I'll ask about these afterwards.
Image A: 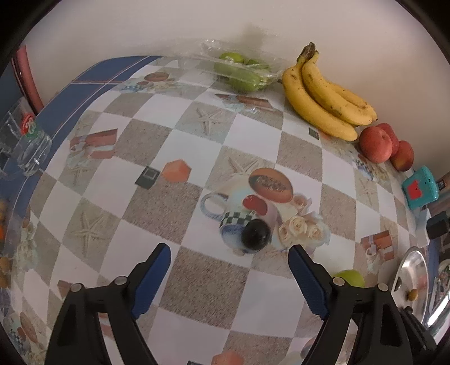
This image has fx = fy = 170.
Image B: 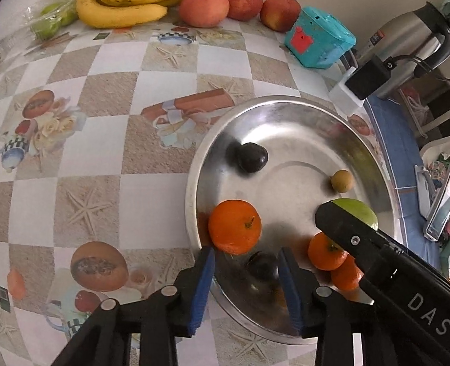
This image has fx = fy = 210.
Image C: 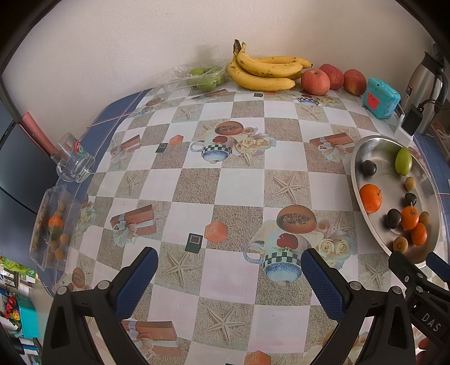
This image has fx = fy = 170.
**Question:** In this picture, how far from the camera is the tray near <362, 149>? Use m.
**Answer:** The tray near <362, 149> sits about 0.210 meters away.

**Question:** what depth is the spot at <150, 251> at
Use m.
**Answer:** 0.094 meters, roughly.

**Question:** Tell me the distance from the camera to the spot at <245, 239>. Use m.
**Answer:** About 0.206 meters.

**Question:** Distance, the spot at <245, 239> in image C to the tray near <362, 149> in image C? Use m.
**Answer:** They're about 0.235 meters apart.

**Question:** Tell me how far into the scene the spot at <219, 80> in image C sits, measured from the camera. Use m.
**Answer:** I'd estimate 0.368 meters.

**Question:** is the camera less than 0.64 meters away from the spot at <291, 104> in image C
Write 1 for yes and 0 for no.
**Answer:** 1

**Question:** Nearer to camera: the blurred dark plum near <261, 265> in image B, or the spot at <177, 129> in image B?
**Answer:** That's the blurred dark plum near <261, 265> in image B.

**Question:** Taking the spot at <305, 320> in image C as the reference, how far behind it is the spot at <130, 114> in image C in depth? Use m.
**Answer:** by 0.265 meters

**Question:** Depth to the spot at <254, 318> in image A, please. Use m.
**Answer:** Close to 0.128 meters.

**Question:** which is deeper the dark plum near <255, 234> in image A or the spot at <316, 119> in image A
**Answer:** The spot at <316, 119> in image A is more distant.

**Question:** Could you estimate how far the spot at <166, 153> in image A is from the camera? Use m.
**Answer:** Approximately 0.182 meters.

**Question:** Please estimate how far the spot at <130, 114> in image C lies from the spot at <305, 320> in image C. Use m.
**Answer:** About 0.605 meters, straight-line.

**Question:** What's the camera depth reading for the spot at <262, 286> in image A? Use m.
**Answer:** Roughly 0.142 meters.

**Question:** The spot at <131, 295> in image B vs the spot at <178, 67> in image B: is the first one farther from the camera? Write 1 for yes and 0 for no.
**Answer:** 0

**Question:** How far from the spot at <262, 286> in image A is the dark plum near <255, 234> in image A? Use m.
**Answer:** About 0.052 meters.

